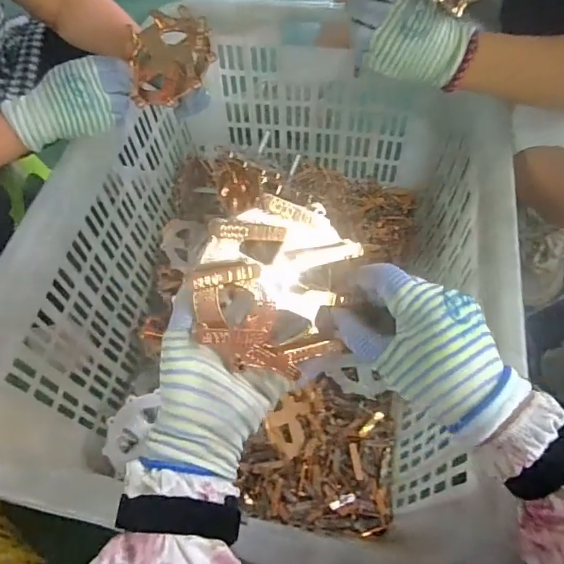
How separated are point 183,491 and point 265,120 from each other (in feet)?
2.730

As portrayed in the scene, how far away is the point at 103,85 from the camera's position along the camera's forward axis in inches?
20.94

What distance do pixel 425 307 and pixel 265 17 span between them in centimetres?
67.8

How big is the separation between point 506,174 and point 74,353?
639mm

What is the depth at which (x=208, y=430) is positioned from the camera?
0.346m

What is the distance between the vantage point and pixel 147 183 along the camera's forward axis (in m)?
0.840

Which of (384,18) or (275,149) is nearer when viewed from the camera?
(384,18)

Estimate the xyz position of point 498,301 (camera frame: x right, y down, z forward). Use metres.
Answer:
(0.225, 0.020, 0.506)

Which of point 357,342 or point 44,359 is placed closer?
point 357,342

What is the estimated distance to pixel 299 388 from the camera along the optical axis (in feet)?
2.679

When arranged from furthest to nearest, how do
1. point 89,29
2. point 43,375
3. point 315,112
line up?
point 315,112 > point 89,29 > point 43,375

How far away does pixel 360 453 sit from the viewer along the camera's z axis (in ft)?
2.615

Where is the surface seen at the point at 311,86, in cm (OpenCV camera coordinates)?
(5.6, -38.1, 90.4)

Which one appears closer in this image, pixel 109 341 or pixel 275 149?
pixel 109 341

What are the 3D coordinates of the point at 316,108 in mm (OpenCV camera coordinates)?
(69, -356, 954)

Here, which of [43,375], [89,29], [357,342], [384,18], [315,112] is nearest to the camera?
[357,342]

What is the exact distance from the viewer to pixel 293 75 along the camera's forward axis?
88.5cm

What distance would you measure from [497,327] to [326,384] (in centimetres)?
39.1

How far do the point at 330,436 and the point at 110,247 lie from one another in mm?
480

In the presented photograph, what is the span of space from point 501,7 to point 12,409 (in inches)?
36.45

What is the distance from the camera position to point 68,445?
0.694 metres

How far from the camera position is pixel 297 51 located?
84.2 cm

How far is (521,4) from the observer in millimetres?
740
